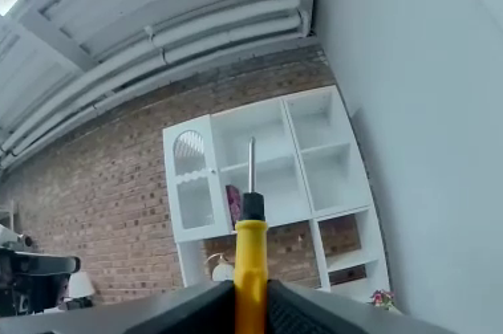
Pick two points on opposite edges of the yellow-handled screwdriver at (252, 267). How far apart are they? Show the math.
Physical size ≈ 1.8 cm
Edges: (235, 267), (267, 268)
Size in the image = sqrt((267 - 235)^2 + (268 - 267)^2) = 32 px
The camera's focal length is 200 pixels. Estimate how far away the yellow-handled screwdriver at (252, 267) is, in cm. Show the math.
Distance from the camera = focal length * physical size / size in the image = 200 * 1.8 / 32 = 11.2 cm
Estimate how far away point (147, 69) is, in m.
1.296
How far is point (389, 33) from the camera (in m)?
0.629
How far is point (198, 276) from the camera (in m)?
1.098
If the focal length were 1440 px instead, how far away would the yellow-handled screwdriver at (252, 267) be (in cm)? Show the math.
Distance from the camera = focal length * physical size / size in the image = 1440 * 1.8 / 32 = 81.0 cm
